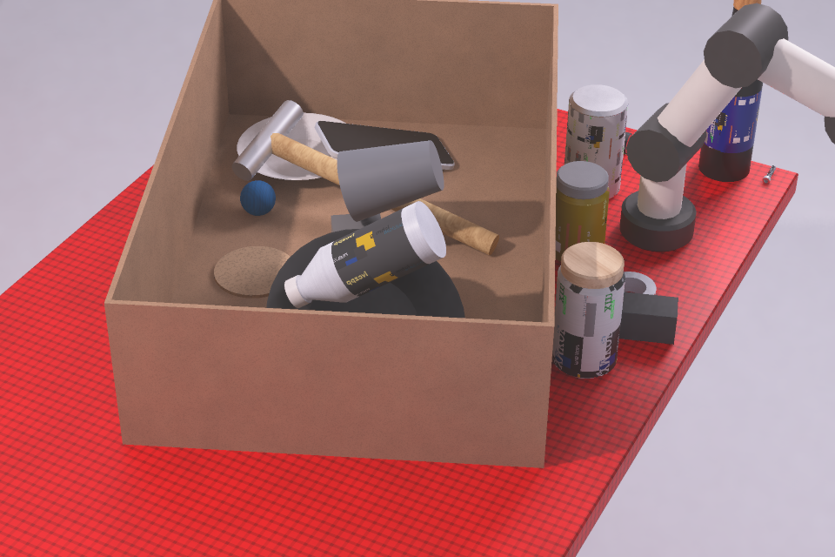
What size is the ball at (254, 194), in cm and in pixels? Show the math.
True size ≈ 3.9 cm
Edges: (245, 185), (270, 210)
Size in pixels = √((270 − 245)² + (210 − 185)²) = 35 px
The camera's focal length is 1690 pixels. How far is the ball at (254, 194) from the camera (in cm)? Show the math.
Distance = focal length × true size / size in pixels = 1690 × 3.9 / 35 = 188.3 cm
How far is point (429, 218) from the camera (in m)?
1.620
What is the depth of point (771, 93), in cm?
355.3
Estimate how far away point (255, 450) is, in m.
1.595
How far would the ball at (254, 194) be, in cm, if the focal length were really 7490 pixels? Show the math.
Distance = focal length × true size / size in pixels = 7490 × 3.9 / 35 = 834.6 cm
